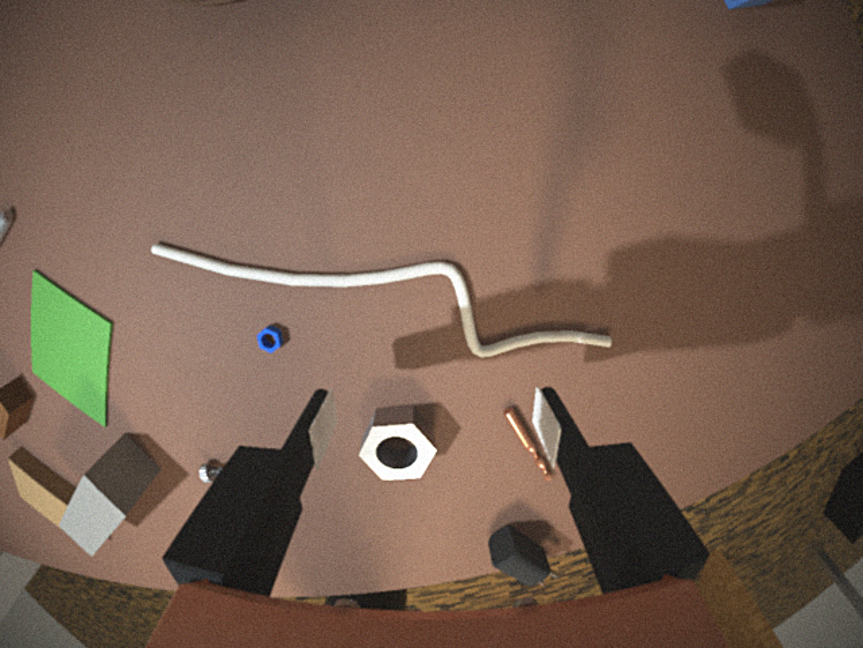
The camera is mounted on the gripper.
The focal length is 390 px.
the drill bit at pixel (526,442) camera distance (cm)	23.2
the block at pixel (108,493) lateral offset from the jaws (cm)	left 22.5
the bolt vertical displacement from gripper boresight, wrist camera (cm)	down 8.0
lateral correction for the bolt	left
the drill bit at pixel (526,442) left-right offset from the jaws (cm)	right 5.7
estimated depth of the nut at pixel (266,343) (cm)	21.0
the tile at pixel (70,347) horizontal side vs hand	left
